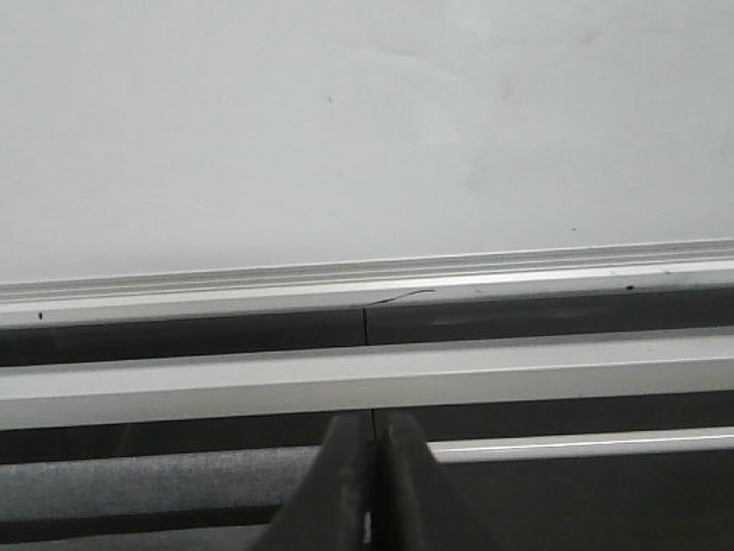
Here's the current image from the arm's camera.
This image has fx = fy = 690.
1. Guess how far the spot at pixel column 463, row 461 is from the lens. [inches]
About 13 in.
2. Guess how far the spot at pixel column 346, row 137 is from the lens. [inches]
About 9 in.
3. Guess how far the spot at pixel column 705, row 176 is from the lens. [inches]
About 9 in.
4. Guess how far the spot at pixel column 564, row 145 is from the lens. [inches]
About 9 in.
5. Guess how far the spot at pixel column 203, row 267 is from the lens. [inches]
About 10 in.
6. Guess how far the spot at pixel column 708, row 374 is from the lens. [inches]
About 11 in.
